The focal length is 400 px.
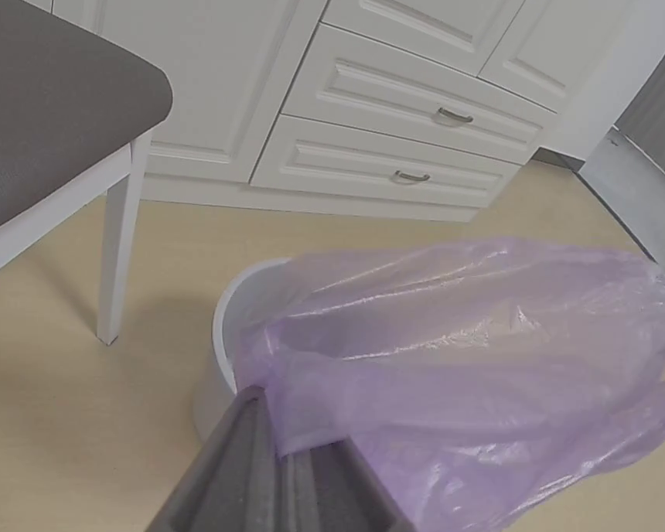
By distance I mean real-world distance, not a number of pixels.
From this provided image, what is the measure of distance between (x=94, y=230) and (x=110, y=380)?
0.965ft

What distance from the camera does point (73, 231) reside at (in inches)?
24.73

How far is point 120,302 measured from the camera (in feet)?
1.60

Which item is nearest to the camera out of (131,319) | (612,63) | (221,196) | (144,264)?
(131,319)

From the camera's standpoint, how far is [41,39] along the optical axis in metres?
0.24

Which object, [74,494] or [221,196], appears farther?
[221,196]

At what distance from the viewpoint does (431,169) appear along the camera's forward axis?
0.97 metres

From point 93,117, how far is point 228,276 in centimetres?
53.6

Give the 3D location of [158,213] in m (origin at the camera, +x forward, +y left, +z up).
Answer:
(0.746, 0.346, 0.098)

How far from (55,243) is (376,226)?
752mm

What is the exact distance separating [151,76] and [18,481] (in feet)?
1.65

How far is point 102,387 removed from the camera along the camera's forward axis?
1.674ft

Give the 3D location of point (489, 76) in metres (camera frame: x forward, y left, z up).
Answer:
(0.782, -0.352, 0.395)

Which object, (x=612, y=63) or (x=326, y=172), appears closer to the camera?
(x=326, y=172)

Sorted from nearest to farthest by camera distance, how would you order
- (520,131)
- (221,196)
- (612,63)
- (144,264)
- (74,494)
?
(74,494)
(144,264)
(221,196)
(520,131)
(612,63)

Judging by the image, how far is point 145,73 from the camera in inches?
10.74

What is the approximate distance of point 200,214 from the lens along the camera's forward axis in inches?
31.39

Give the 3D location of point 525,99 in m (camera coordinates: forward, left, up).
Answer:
(0.885, -0.484, 0.386)

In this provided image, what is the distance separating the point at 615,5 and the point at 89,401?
4.318ft

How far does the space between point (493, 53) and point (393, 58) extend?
247 mm

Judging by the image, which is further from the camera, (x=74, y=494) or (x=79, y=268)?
(x=79, y=268)

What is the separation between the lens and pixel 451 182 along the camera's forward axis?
3.454ft

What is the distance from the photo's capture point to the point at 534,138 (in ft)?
3.39
